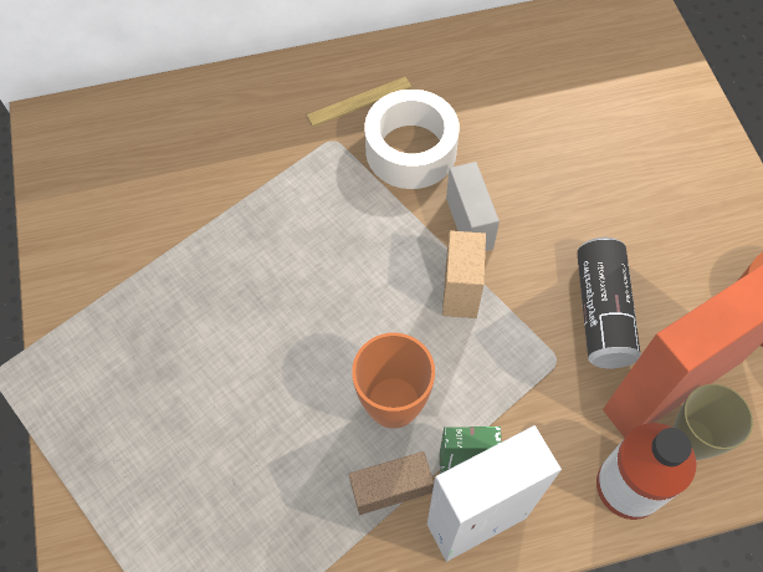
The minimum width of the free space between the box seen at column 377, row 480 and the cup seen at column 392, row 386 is 3.2 centimetres.
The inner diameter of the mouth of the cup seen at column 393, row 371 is 7.1 centimetres.
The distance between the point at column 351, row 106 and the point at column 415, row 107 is 9.0 centimetres.
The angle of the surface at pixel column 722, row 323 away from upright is 90°.
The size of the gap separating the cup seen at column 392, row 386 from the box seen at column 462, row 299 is 7.4 centimetres.
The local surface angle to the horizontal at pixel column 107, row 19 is 90°.
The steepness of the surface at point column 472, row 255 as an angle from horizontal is 0°.
